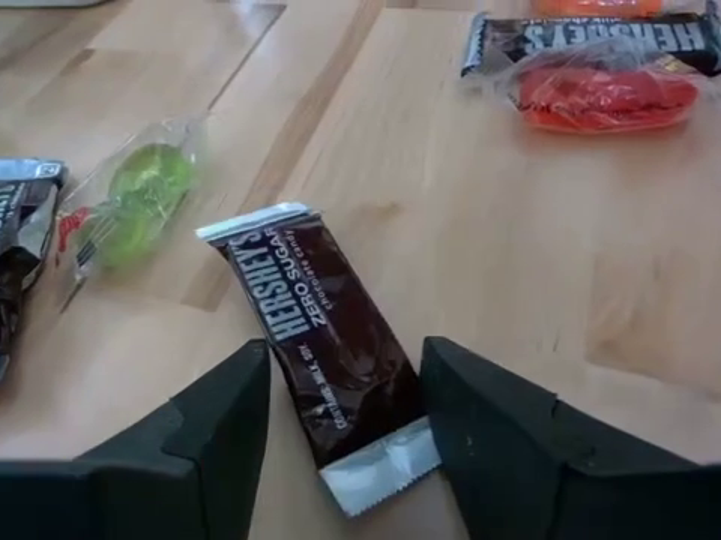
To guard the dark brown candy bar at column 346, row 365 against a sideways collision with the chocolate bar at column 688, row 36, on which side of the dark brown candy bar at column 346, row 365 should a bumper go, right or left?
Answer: Right.
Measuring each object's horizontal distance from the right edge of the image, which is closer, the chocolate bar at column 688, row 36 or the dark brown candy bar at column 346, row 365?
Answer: The chocolate bar.
